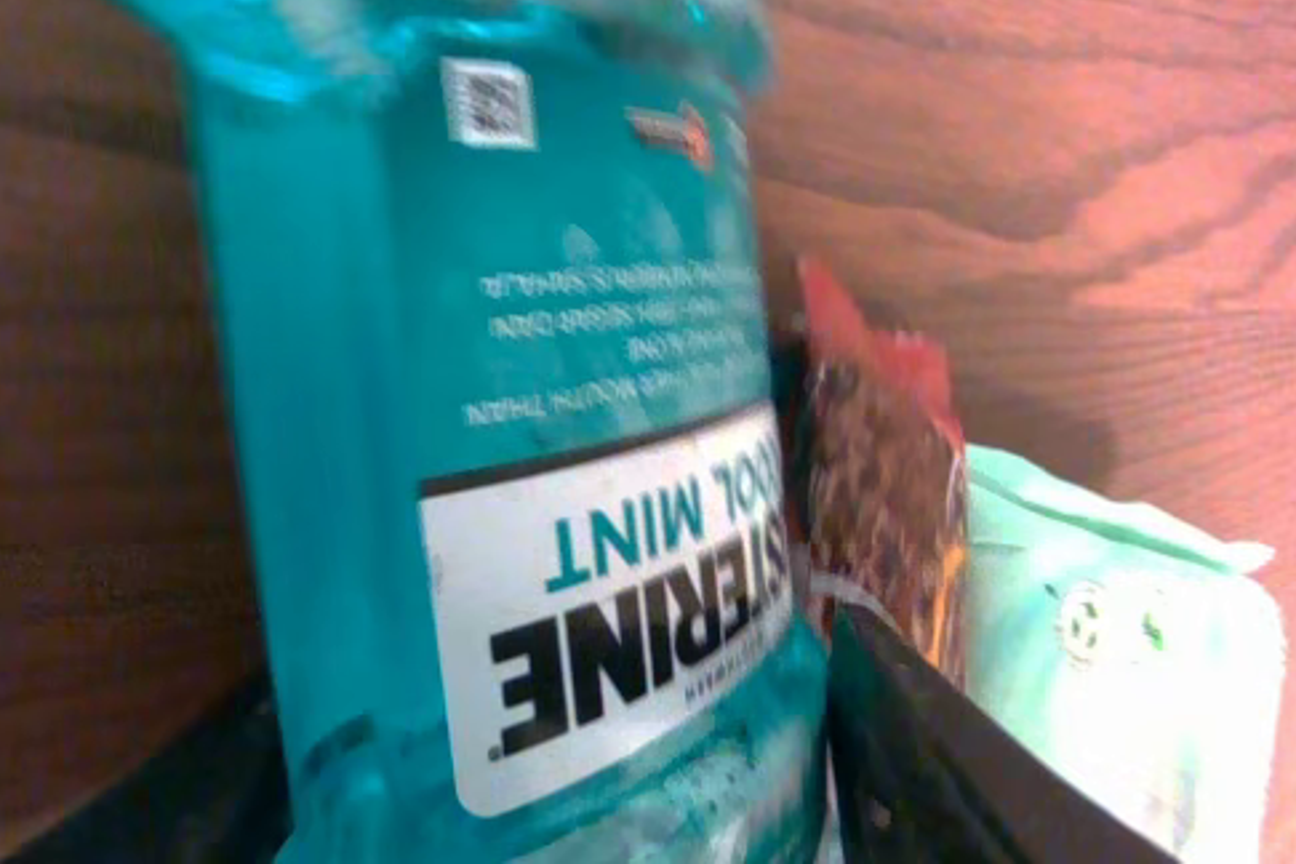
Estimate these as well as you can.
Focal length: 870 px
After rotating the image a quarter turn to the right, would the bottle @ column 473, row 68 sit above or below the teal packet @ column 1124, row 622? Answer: above
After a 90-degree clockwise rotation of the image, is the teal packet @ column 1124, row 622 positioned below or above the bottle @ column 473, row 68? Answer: below
